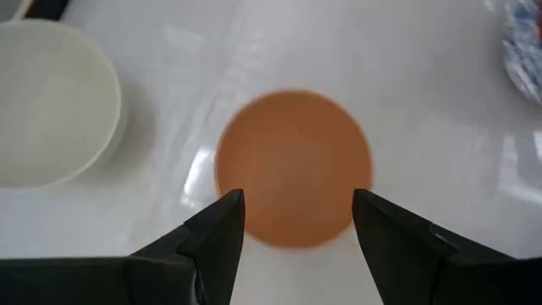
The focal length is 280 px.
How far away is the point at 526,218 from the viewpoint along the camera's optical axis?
0.385 meters

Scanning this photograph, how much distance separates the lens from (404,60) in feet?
1.249

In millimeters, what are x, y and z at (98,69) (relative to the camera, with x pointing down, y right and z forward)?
(-89, -181, 281)

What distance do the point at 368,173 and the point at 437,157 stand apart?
14.2cm

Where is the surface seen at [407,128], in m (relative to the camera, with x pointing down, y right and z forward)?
(-0.036, 0.181, 0.369)

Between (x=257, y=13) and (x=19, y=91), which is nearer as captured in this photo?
(x=19, y=91)

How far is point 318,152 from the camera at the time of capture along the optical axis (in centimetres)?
33.7

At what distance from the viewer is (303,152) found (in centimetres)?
33.5

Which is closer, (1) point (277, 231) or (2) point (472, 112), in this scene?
(1) point (277, 231)

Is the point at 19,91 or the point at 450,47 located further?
the point at 450,47

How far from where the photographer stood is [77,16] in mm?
324

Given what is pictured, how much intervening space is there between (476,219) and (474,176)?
2.33 inches

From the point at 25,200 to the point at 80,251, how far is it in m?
0.080

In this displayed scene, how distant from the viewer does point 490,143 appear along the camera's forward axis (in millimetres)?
387

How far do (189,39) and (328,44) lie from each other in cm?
18.1

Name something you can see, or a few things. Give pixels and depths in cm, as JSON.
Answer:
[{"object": "cream-white bowl", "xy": [47, 101], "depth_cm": 30.1}]

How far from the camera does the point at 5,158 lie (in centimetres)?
26.4

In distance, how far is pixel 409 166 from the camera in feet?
1.198
